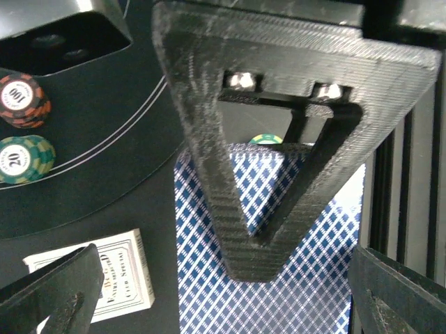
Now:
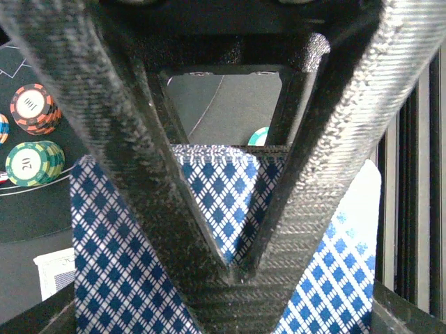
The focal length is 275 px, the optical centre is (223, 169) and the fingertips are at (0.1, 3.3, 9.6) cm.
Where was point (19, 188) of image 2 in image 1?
[3, 184]
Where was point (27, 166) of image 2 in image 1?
[15, 162]
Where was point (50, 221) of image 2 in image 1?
[39, 219]
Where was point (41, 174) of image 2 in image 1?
[31, 171]
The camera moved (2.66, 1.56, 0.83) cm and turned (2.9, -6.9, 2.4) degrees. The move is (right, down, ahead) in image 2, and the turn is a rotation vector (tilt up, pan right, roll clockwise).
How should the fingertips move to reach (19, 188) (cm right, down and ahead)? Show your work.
Match in image 1: (3, 184)
Lens distortion: small
Corrected for the turn = (3, 184) rotated by (-2.9, 6.9, -2.4) degrees = (53, 204)
Shift in x = 53 − 19 = 34 px
Pixels from centre = 53 − 223 = -170 px
Depth = (focal length × move right − pixels from centre × move ahead) / shift = (275 × 2.66 − (-170) × 0.83) / 34 = (731.5 − (-141.1)) / 34 = 872.6 / 34 = 25.7 cm
Right of the camera ≈ -19.4 cm
Down from the camera ≈ 1.9 cm
Offset = (right, down, depth) − fingertips = (-19.4, 1.9, 25.7) − (0.1, 3.3, 9.6) = (-19.5, -1.4, 16.1) cm
Is that point where the fingertips would close? no
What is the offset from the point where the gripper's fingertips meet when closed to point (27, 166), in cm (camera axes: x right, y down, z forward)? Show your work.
Match in image 1: (15, 162)
Lens distortion: small
Corrected for the turn = (15, 162) rotated by (-2.9, 6.9, -2.4) degrees = (63, 183)
Shift in x = 63 − 27 = 36 px
Pixels from centre = 63 − 223 = -160 px
Depth = (focal length × move right − pixels from centre × move ahead) / shift = (275 × 2.66 − (-160) × 0.83) / 36 = (731.5 − (-132.8)) / 36 = 864.3 / 36 = 24.0 cm
Right of the camera ≈ -17.4 cm
Down from the camera ≈ -0.2 cm
Offset = (right, down, depth) − fingertips = (-17.4, -0.2, 24.0) − (0.1, 3.3, 9.6) = (-17.5, -3.5, 14.4) cm
Is that point where the fingertips would close? no
